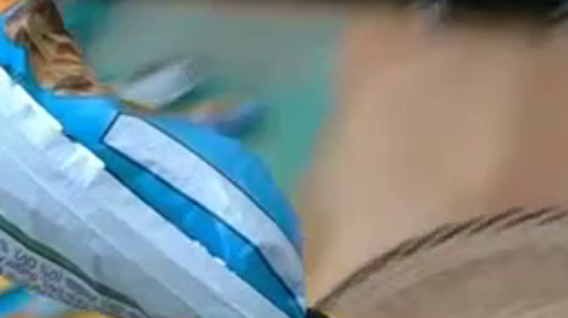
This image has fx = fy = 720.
The blue-and-white granola bar at column 54, row 179 is how far from the camera? I need it in inches. Reply in plain English. Measured from the camera, the blue-and-white granola bar at column 54, row 179 is 3.6 inches away.
Measure how far point column 32, row 126 and point column 246, row 171 are from each other. I need it in inches. Reply in plain English. The distance from point column 32, row 126 to point column 246, row 171 is 1.2 inches.
what is distance of point column 496, row 129 to the camera
I need it in inches. Reply in plain English. The range from the camera to point column 496, row 129 is 21.6 inches.
Point column 246, row 171 — depth? I need it in inches. Reply in plain English. Measured from the camera, point column 246, row 171 is 4.1 inches away.
So how far away from us is point column 32, row 126 in this picture? I need it in inches. Reply in plain English. The camera sees point column 32, row 126 at a depth of 3.7 inches.
